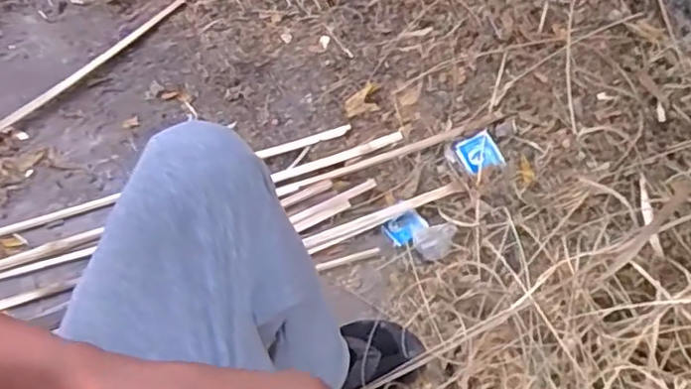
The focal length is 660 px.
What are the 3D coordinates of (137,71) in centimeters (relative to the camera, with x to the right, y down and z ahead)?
(-37.9, -22.3, 120.5)

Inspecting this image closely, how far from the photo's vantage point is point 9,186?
1076 mm

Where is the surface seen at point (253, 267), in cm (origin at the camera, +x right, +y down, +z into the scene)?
(-7.9, 6.3, 56.9)

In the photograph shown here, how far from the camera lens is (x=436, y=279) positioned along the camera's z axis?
97.1 cm

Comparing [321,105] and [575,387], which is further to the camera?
[321,105]

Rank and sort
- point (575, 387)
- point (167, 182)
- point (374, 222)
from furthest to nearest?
1. point (374, 222)
2. point (575, 387)
3. point (167, 182)

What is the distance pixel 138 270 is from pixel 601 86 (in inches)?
33.11

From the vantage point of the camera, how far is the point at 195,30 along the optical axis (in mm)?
1229

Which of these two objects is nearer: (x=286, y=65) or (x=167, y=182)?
(x=167, y=182)

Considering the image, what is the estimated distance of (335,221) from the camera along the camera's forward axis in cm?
102.7

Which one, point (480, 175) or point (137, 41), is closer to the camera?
point (480, 175)

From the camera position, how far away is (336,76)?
114.8cm

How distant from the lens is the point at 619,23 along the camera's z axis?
1104mm

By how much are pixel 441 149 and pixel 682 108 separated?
0.39m

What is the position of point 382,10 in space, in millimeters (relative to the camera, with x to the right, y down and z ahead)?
(66, -329, 1180)

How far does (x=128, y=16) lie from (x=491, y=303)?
86.9 centimetres

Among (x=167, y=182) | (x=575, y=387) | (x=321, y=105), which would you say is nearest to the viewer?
(x=167, y=182)

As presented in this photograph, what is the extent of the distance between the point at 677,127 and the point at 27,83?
110.0cm

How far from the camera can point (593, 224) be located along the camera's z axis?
3.163ft

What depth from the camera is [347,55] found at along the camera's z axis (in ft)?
3.80

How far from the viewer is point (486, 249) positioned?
3.199 feet

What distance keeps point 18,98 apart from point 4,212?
23.6 cm

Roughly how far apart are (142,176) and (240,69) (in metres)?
0.70
